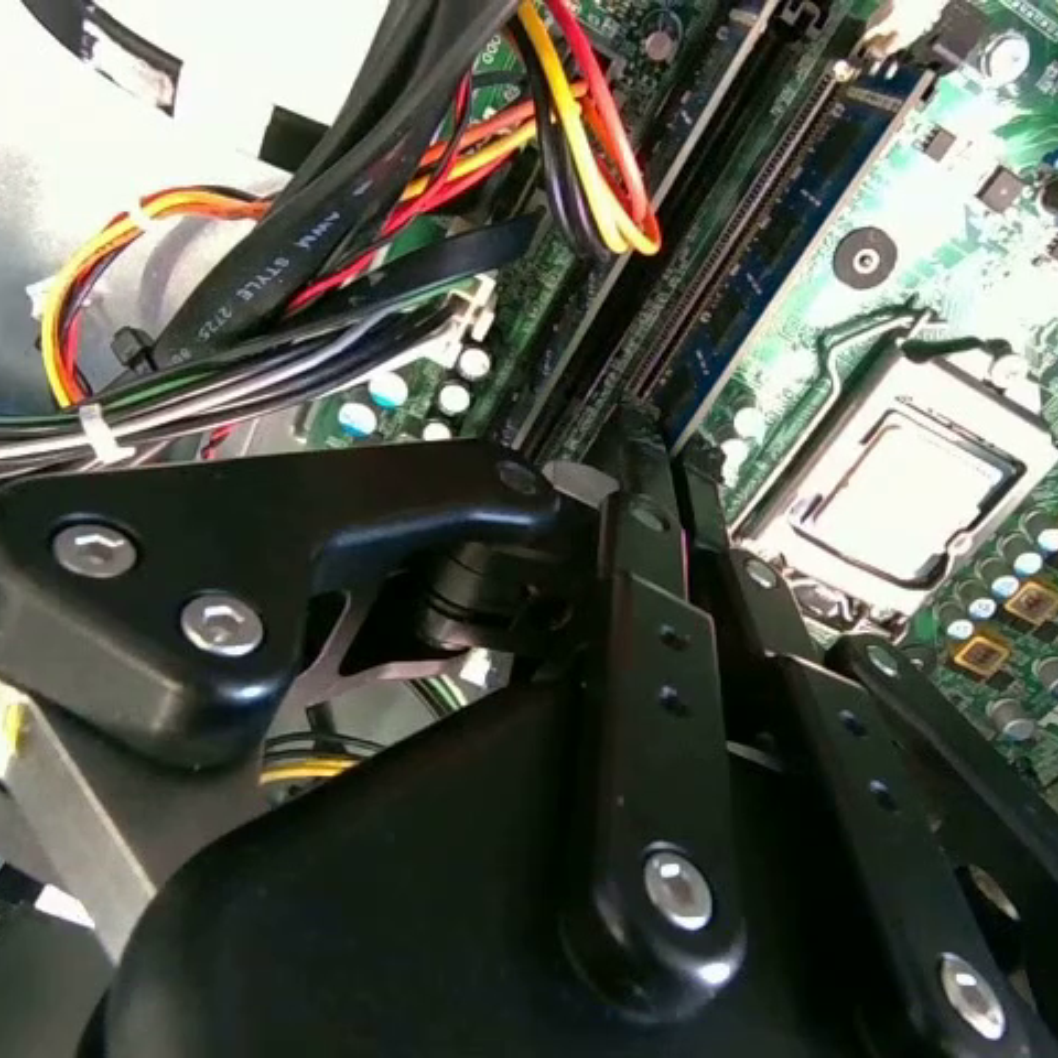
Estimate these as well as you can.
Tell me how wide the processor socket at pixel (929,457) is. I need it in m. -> approximately 0.05m
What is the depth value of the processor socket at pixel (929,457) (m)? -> approximately 0.18m
